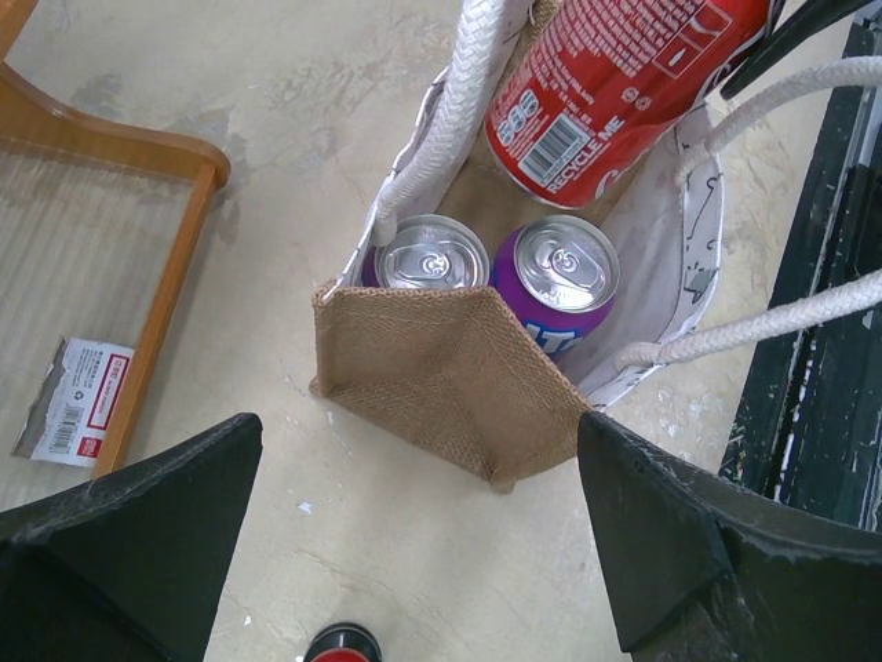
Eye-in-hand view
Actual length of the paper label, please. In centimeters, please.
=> In real life, the paper label is about 6.9 centimetres long.
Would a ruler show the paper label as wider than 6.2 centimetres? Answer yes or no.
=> No
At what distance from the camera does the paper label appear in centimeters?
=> The paper label appears at a camera distance of 29.2 centimetres.
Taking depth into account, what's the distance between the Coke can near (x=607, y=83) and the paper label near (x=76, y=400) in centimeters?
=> A string stretched from the Coke can to the paper label would measure 30.8 centimetres.
